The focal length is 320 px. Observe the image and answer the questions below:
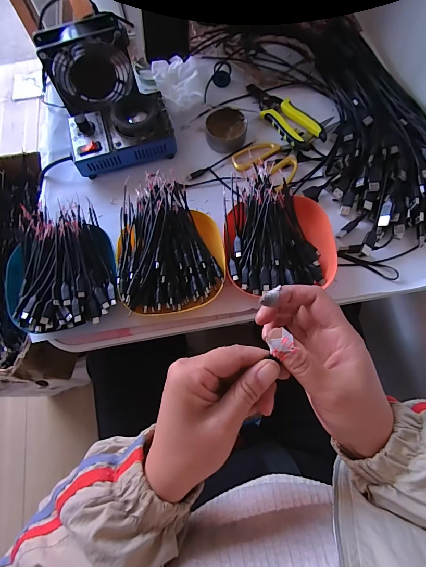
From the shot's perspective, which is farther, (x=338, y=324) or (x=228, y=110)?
(x=228, y=110)

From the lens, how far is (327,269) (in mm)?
397

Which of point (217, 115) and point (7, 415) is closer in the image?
point (217, 115)

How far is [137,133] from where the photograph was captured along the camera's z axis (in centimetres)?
46.3

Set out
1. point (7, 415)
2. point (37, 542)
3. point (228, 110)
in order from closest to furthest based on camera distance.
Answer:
point (37, 542) < point (228, 110) < point (7, 415)

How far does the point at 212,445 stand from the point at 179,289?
0.210 meters

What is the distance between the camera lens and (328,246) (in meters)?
0.400

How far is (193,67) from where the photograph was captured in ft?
1.607

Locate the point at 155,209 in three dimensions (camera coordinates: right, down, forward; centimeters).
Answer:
(-7.3, -9.4, 40.3)

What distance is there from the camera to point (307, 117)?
19.10 inches

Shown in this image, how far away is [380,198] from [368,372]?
0.936ft

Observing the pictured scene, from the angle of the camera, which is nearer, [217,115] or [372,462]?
[372,462]

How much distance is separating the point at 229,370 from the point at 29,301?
0.272 metres

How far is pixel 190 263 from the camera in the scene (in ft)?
1.280

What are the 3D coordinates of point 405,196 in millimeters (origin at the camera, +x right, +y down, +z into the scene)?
(255, -115, 419)

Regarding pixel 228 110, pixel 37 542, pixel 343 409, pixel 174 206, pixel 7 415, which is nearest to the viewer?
pixel 343 409

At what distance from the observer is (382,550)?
7.92 inches

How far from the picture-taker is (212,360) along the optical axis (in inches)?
8.80

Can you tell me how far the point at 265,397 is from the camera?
0.238 meters

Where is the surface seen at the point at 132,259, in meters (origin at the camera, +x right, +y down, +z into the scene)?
(-0.101, -0.030, 0.396)

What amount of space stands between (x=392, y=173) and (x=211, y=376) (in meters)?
0.387

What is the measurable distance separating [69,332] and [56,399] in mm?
600

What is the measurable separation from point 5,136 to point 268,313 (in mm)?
1417
